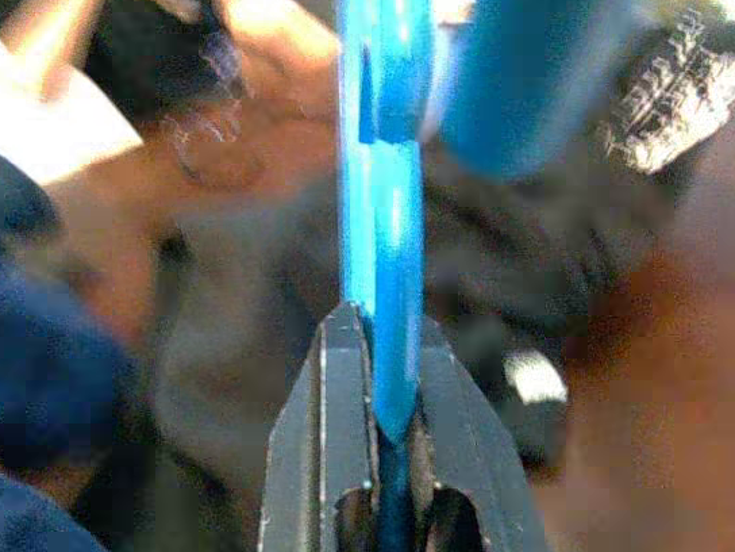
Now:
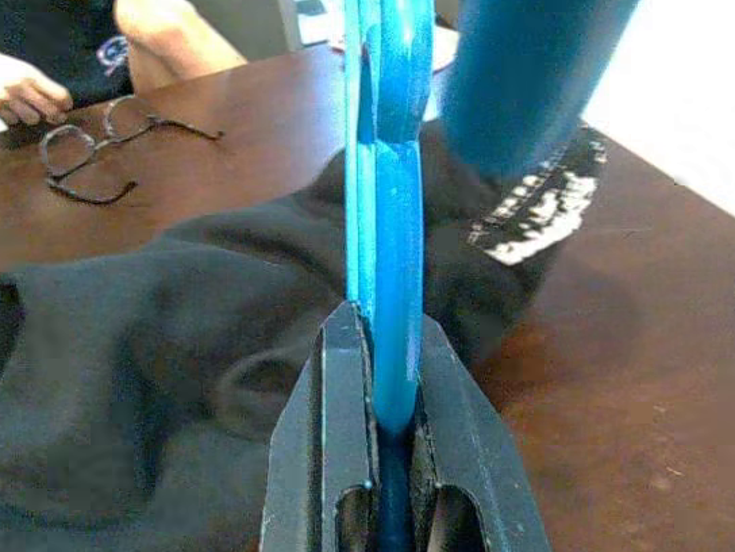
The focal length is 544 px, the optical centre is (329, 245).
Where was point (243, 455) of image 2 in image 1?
hidden
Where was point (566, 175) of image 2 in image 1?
[708, 68]
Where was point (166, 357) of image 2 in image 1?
[317, 286]
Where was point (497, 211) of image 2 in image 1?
[632, 117]
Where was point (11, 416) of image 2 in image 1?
[190, 344]
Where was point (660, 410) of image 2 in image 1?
out of view
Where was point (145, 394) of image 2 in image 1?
[302, 318]
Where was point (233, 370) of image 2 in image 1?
hidden
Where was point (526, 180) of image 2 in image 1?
[661, 81]
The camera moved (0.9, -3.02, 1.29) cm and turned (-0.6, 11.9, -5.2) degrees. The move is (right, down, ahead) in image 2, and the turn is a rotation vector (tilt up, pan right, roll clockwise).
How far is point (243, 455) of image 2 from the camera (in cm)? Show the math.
Same point in image 1: hidden, so can't triangulate
Depth ≈ 20.7 cm
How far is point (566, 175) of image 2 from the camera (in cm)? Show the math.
Same point in image 1: (708, 68)
Lens distortion: small
With the camera's turn undone = (708, 68) rotated by (0.6, -11.9, 5.2) degrees = (573, 108)
Parallax in y = 108 - 175 = -67 px
Pixels from centre = 108 - 245 = -137 px
Depth = (focal length × move down - pixels from centre × move ahead) / parallax = (544 × (-3.02) - (-137) × 1.29) / (-67) = (-1642.88 - (-176.73)) / (-67) = -1466.15 / (-67) = 21.9 cm
